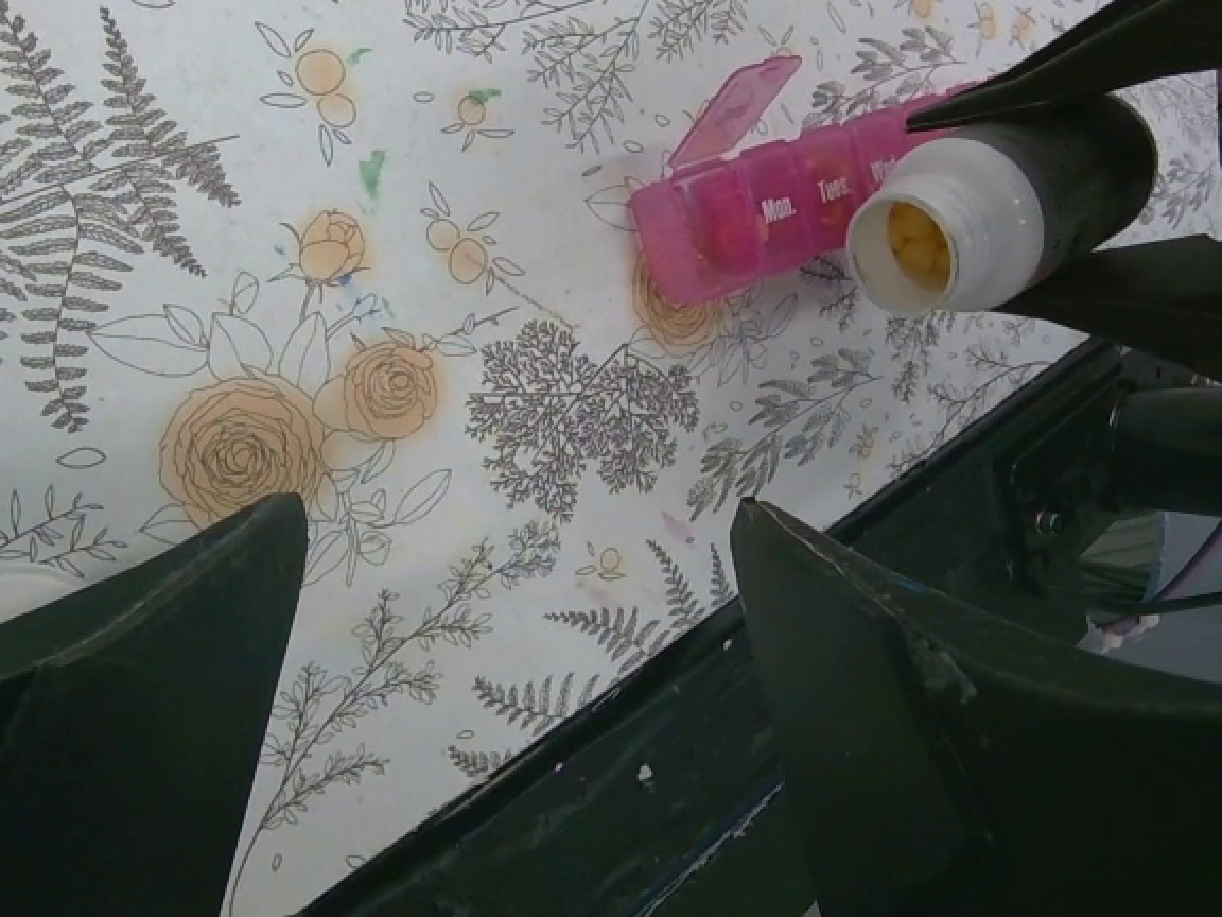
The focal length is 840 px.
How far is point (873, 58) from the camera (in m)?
0.320
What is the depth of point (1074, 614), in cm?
41.2
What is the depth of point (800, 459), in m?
0.305
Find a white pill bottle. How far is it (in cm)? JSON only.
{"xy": [1021, 194], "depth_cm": 21.0}
